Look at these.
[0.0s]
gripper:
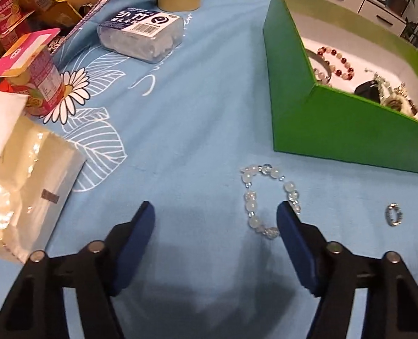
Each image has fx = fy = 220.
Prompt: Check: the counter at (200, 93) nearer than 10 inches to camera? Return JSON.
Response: {"answer": true}

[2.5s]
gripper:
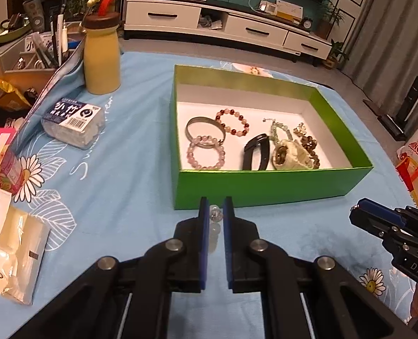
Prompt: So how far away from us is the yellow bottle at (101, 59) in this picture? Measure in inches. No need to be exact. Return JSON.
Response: {"answer_in": 12}

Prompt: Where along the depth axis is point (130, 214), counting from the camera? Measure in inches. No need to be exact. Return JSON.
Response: {"answer_in": 9}

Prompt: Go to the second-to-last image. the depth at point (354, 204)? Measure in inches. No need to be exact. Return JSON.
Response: {"answer_in": 6}

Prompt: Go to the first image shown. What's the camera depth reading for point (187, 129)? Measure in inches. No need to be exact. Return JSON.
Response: {"answer_in": 7}

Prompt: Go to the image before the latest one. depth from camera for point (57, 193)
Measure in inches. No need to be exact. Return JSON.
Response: {"answer_in": 5}

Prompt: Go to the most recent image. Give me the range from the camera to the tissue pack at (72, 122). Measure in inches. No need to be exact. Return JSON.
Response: {"answer_in": 10}

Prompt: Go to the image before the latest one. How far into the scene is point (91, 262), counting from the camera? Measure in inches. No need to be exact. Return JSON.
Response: {"answer_in": 3}

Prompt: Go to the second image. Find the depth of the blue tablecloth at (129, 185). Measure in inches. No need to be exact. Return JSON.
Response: {"answer_in": 10}

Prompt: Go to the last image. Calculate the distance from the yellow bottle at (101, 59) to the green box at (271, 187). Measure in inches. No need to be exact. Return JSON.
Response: {"answer_in": 13}

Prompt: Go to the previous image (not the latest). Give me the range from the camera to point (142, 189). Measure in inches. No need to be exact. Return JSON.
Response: {"answer_in": 6}

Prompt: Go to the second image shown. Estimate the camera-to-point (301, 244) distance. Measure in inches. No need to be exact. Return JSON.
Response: {"answer_in": 10}

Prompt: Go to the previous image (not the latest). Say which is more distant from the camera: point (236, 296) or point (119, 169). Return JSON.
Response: {"answer": "point (119, 169)"}

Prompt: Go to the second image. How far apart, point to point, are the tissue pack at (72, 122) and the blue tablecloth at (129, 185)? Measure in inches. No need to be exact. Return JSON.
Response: {"answer_in": 5}

